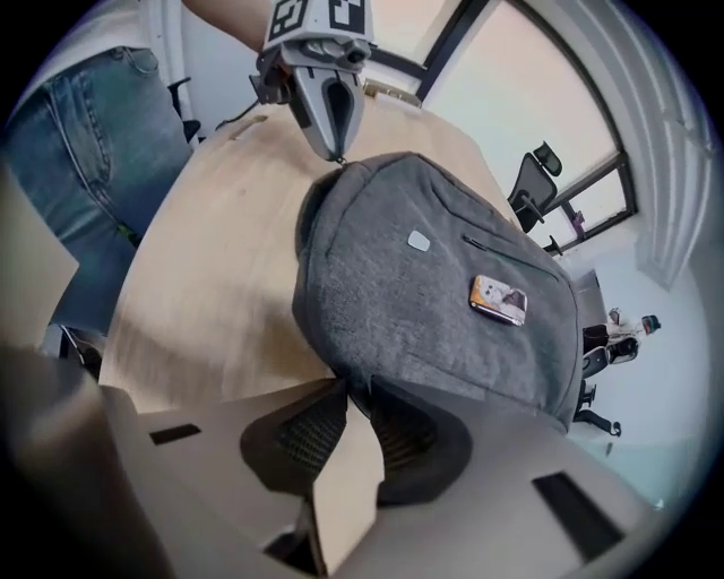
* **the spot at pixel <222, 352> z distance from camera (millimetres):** 116
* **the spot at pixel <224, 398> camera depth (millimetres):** 105
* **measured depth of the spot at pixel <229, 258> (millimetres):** 138
